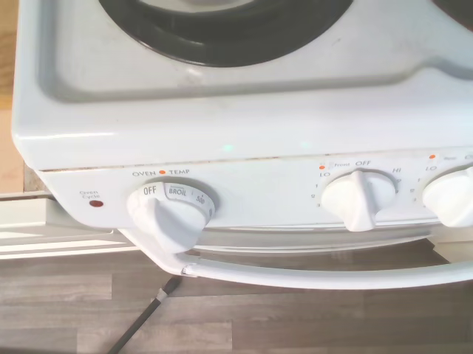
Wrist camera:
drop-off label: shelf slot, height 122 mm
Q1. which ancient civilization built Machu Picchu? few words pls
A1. The Inca

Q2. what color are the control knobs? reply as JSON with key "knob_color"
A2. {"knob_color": "white"}

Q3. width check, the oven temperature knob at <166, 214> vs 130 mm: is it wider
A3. no

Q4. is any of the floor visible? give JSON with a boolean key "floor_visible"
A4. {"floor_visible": true}

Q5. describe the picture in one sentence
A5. A view down onto the front of a white stove, with control knobs, part of the cooktop, the oven door handle and a grey wood-look floor below.

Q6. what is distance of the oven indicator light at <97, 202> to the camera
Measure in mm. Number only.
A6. 319

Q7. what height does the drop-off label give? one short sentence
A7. The label gives a height of 122 mm.

